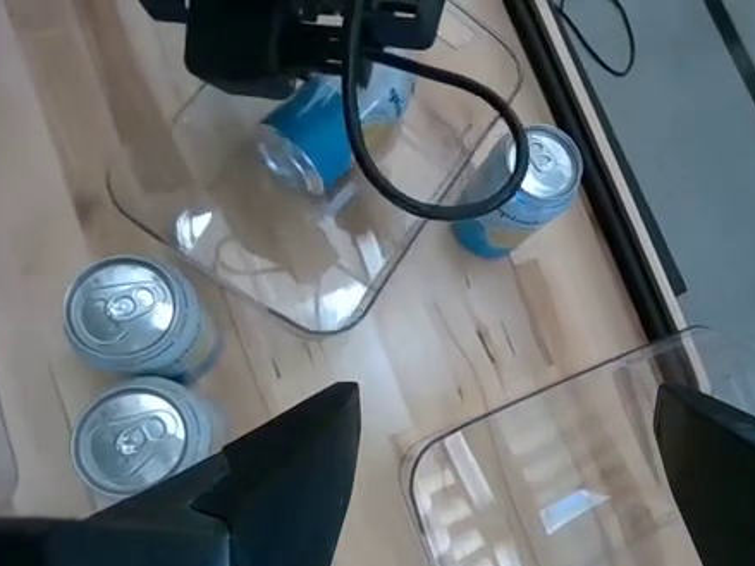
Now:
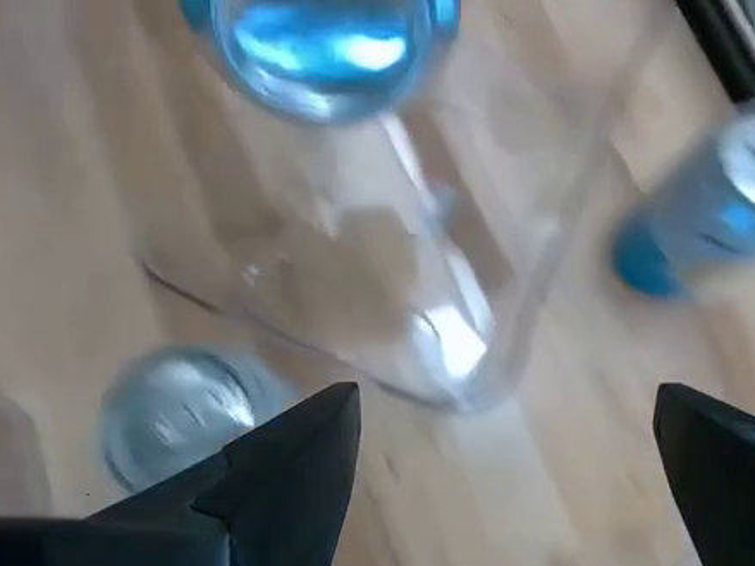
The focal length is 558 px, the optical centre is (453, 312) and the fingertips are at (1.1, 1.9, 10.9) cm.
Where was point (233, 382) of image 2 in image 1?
[163, 285]
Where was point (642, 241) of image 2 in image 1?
[468, 216]
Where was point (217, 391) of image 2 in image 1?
[151, 288]
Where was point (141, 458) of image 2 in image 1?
[99, 333]
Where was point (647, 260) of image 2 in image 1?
[474, 230]
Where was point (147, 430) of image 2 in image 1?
[100, 313]
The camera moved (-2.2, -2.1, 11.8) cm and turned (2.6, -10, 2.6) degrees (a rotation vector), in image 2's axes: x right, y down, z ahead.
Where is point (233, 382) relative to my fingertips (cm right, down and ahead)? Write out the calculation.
Match in image 1: (163, 285)
Lens distortion: small
Corrected for the turn = (163, 285) rotated by (-2.6, 10, -2.6) degrees = (277, 322)
Parallax in y = 322 − 382 = -60 px
Pixels from centre = 322 − 312 = 10 px
Depth = (focal length × move down − pixels from centre × move ahead) ÷ parallax = (558 × (-2.1) − 10 × 11.8) ÷ (-60) = (-1171.8 − 118) ÷ (-60) = -1289.8 ÷ (-60) = 21.5 cm
Right of the camera = (x − centre x) × depth ÷ focal length = (233 − 453) × 21.5 ÷ 558 = -8.5 cm
Down from the camera = (y − centre y) × depth ÷ focal length = (382 − 312) × 21.5 ÷ 558 = 2.7 cm
From the fingertips = (right, down, depth) − fingertips = (-8.5, 2.7, 21.5) − (1.1, 1.9, 10.9) = (-9.6, 0.8, 10.6) cm
Is that point where the fingertips would close? no
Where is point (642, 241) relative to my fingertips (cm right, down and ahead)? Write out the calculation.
Match in image 1: (468, 216)
Lens distortion: small
Corrected for the turn = (468, 216) rotated by (-2.6, 10, -2.6) degrees = (563, 238)
Parallax in x = 563 − 642 = -79 px
Pixels from centre = 563 − 453 = 110 px
Depth = (focal length × move right − pixels from centre × move ahead) ÷ parallax = (558 × (-2.2) − 110 × 11.8) ÷ (-79) = (-1227.6 − 1298) ÷ (-79) = -2525.6 ÷ (-79) = 32.0 cm
Right of the camera = (x − centre x) × depth ÷ focal length = (642 − 453) × 32.0 ÷ 558 = 10.8 cm
Down from the camera = (y − centre y) × depth ÷ focal length = (241 − 312) × 32.0 ÷ 558 = -4.1 cm
From the fingertips = (right, down, depth) − fingertips = (10.8, -4.1, 32.0) − (1.1, 1.9, 10.9) = (9.7, -6.0, 21.1) cm
Is that point where the fingertips would close? no
